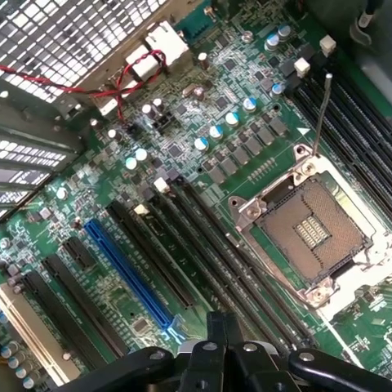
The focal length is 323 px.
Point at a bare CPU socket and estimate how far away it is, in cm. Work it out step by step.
Pixel: (313, 231)
Edge pixels: (284, 197), (340, 266)
Span in pixels = √((340 - 284)² + (266 - 197)²) = 89 px
Real span ≈ 5.9 cm
Distance = focal length · real span / span in pixels = 323 · 5.9 / 89 = 21.4 cm
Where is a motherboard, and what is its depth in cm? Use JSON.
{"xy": [205, 163], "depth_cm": 22.3}
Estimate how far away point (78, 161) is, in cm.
23.4
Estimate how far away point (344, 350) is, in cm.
21.5
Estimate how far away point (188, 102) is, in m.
0.22
